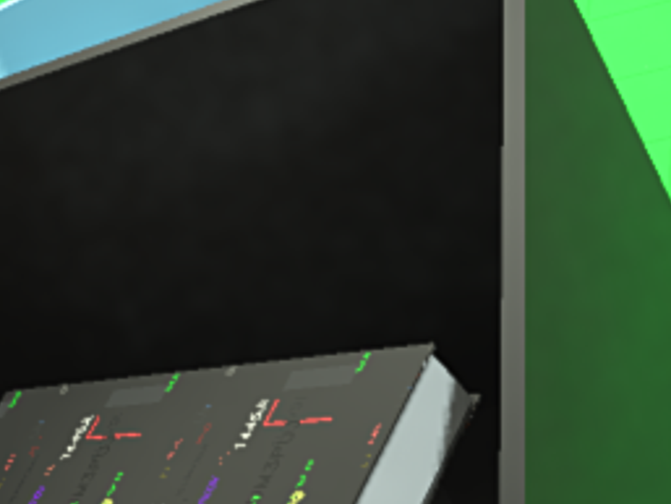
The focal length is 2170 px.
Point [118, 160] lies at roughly 0.776 m from the camera.
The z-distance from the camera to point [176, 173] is 0.779 m.
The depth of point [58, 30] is 1.144 m.
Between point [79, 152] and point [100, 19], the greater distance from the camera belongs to point [100, 19].
